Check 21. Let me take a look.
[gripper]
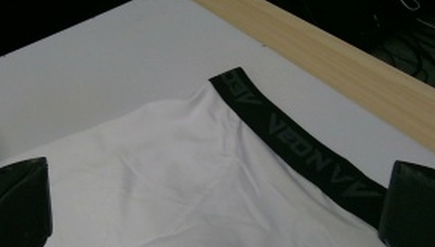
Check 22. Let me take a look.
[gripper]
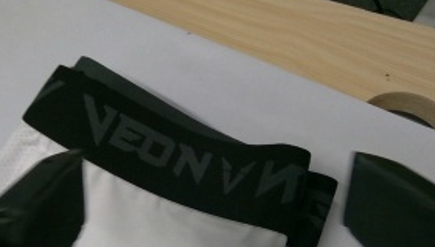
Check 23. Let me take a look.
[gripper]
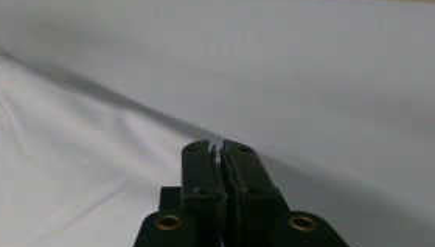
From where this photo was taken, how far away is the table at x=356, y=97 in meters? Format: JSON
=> {"value_m": 0.160}
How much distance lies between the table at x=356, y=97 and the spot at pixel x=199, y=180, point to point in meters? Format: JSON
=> {"value_m": 0.107}
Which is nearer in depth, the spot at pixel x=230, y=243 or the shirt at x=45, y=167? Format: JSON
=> {"value": "spot at pixel x=230, y=243"}
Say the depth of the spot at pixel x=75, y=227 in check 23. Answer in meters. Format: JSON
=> {"value_m": 0.148}
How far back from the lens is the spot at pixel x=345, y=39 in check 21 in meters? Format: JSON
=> {"value_m": 1.396}
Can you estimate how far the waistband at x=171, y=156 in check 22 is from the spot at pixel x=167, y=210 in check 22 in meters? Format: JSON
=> {"value_m": 0.025}
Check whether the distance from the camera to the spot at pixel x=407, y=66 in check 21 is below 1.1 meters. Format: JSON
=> {"value": false}
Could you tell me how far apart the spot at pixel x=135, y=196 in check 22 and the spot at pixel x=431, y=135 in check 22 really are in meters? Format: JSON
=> {"value_m": 0.147}
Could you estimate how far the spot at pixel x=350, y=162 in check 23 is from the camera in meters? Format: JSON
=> {"value_m": 0.142}
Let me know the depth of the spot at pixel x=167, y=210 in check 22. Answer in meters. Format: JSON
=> {"value_m": 0.150}
